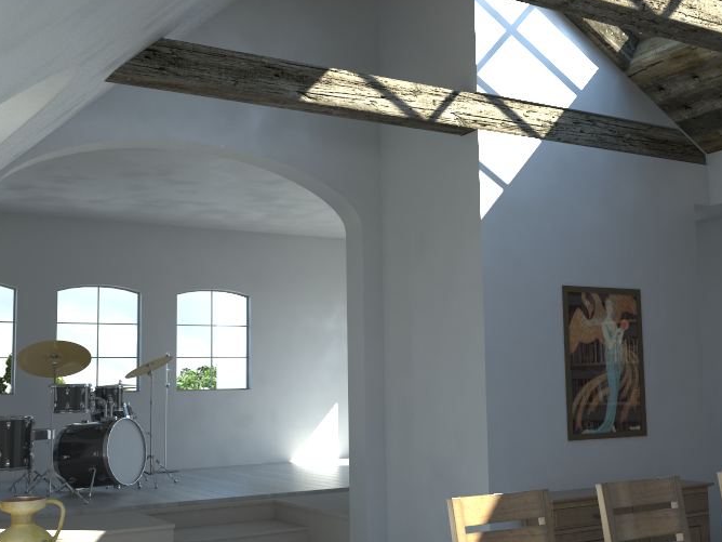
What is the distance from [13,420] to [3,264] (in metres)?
2.88

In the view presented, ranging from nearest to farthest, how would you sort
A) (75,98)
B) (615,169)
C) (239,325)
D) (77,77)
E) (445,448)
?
(77,77)
(75,98)
(445,448)
(615,169)
(239,325)

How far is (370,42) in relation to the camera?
745cm

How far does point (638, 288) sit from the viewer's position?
6815 mm

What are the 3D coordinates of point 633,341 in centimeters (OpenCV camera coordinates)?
(195, 50, 673)

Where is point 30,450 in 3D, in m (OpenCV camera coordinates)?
(-2.92, 1.59, 8.71)

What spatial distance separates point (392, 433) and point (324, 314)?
5.84 m

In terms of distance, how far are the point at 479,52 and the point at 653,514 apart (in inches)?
135

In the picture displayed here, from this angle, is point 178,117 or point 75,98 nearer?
point 75,98

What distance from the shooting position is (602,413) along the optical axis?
6507mm

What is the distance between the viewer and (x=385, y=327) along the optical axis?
7188 mm

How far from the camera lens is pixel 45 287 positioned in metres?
11.1

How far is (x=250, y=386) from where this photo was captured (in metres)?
12.2

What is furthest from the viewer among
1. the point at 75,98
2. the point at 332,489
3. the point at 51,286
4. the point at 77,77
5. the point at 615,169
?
the point at 51,286

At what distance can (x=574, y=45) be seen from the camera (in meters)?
6.77

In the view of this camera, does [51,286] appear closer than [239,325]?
Yes

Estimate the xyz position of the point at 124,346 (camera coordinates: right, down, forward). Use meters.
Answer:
(-2.79, 0.90, 11.57)

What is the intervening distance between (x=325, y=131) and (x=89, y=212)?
474 cm

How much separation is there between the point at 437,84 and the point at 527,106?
0.67m

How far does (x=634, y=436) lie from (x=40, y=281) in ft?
23.6

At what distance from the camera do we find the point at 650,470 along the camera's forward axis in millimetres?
6671

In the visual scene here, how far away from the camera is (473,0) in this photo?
638 centimetres

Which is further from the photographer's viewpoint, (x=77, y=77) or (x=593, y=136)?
(x=593, y=136)
